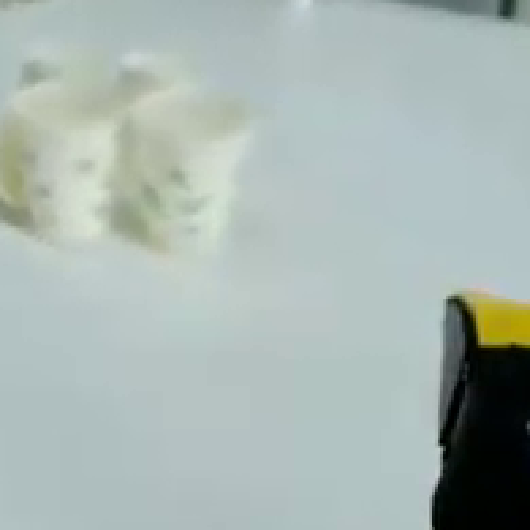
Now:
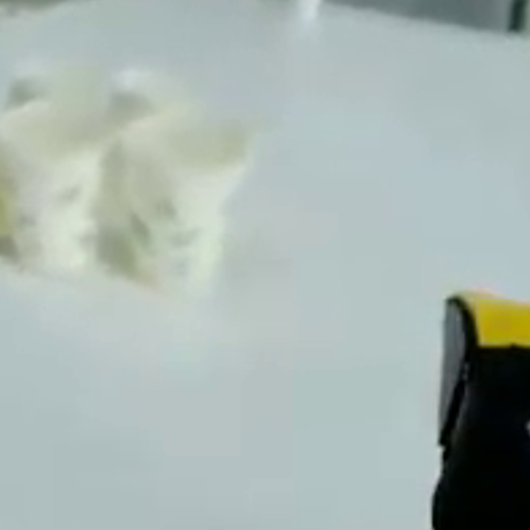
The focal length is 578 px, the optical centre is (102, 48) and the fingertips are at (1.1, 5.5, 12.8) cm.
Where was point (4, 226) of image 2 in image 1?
[22, 198]
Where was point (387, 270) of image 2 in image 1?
[385, 242]
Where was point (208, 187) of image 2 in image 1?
[217, 154]
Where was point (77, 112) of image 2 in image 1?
[88, 90]
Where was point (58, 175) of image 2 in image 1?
[75, 146]
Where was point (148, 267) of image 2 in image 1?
[160, 232]
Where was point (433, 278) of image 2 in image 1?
[429, 252]
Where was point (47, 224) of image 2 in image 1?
[64, 195]
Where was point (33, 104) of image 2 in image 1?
[45, 84]
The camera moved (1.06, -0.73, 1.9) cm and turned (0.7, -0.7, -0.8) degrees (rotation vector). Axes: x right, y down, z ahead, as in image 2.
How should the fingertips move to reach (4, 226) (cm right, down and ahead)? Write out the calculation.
In image 1: (22, 198)
Lens distortion: too large to triangulate
Estimated depth: about 32.3 cm
Right of the camera: about -5.8 cm
Down from the camera: about 10.5 cm
From the fingertips = (right, down, depth) - fingertips = (-5.8, 10.5, 32.3) - (1.1, 5.5, 12.8) = (-6.9, 5.0, 19.5) cm
Between the fingers? no
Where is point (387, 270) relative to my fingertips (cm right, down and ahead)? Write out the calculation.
In image 1: (385, 242)
Lens distortion: too large to triangulate
Estimated depth: about 29.9 cm
Right of the camera: about 17.1 cm
Down from the camera: about 13.4 cm
From the fingertips = (right, down, depth) - fingertips = (17.1, 13.4, 29.9) - (1.1, 5.5, 12.8) = (16.0, 7.9, 17.1) cm
Between the fingers? no
